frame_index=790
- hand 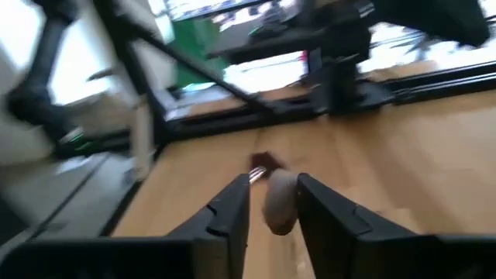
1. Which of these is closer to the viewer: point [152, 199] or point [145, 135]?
point [152, 199]
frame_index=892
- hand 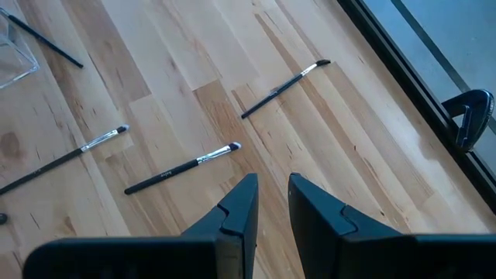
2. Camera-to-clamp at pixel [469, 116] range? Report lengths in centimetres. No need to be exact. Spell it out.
thirty-five centimetres
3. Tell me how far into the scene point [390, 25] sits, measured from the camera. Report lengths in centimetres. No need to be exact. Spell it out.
one hundred fifty-eight centimetres
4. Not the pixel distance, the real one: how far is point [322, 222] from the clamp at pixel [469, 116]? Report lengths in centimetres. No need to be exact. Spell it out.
forty centimetres
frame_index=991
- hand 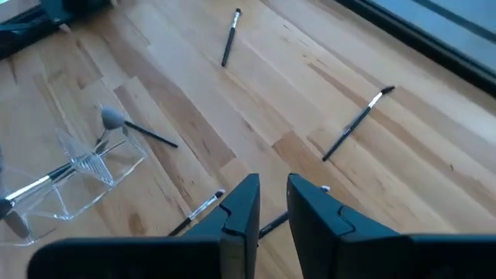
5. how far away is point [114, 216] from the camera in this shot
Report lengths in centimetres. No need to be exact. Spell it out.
thirty-two centimetres
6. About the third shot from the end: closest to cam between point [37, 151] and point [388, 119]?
point [388, 119]
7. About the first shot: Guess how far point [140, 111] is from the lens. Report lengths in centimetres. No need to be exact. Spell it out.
forty-five centimetres
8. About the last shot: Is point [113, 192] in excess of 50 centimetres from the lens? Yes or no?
no
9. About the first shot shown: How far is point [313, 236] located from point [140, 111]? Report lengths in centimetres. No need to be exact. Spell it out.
forty-four centimetres
